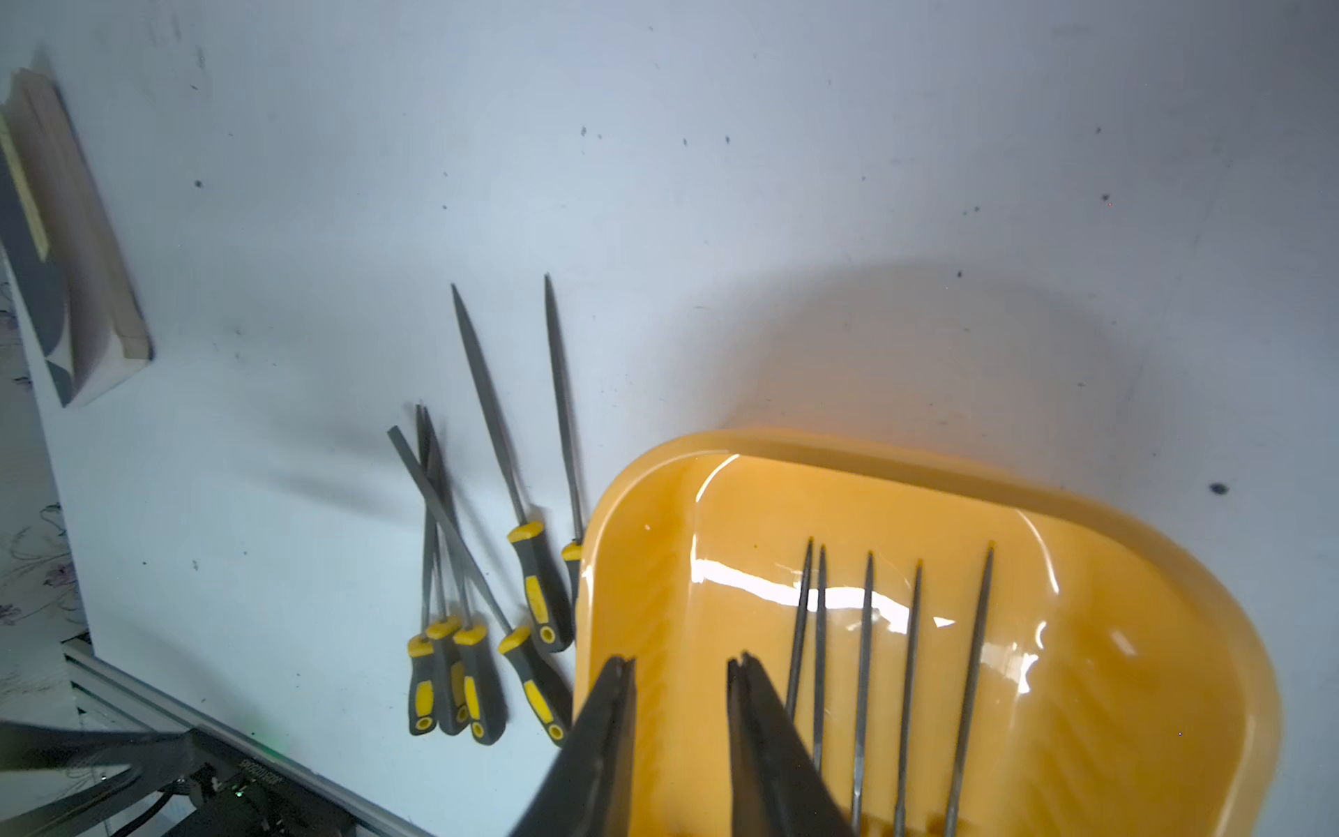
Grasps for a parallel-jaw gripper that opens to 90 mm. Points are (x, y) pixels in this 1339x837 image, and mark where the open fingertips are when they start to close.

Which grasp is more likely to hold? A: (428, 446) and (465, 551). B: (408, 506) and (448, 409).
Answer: B

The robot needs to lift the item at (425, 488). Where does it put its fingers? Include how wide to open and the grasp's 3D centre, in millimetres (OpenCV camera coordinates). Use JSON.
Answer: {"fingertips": [[420, 528], [479, 476]], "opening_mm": 56, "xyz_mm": [-120, 44, 252]}

